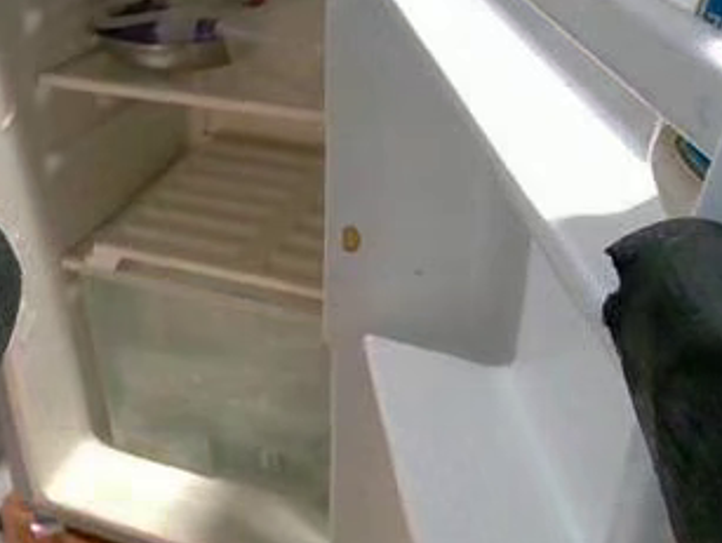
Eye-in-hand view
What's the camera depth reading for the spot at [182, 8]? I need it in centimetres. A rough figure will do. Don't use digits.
Seventy-eight centimetres
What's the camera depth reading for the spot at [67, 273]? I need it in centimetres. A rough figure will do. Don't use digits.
Eighty-three centimetres
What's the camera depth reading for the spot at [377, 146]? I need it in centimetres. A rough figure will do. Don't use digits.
Forty-four centimetres
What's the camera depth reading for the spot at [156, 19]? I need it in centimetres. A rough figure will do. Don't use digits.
Seventy-seven centimetres
